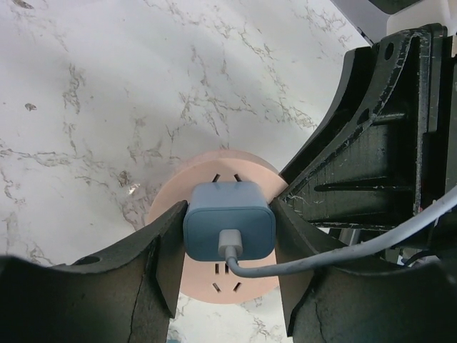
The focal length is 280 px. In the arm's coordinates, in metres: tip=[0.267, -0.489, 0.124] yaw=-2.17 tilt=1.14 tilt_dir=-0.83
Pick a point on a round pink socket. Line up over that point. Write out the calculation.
Round pink socket: at (235, 171)
Where the gripper would land: (229, 207)
Error right in the image ≈ 0.008 m
Error up in the image ≈ 0.022 m
Image right, in the arm's axes = (cos(yaw), sin(yaw)) = (cos(-2.17), sin(-2.17)) = (-0.564, -0.826)
Image up, in the arm's axes = (-sin(yaw), cos(yaw)) = (0.826, -0.564)
Move = error right · image right + error up · image up = 0.008 · (-0.564, -0.826) + 0.022 · (0.826, -0.564) = (0.014, -0.019) m
Target = tip + move = (0.267, -0.489) + (0.014, -0.019) = (0.281, -0.508) m
Length of the move = √(0.014² + (-0.019)²) = 0.024 m
Already lined up (within 0.02 m)? 0.024 ≥ 0.02, so no
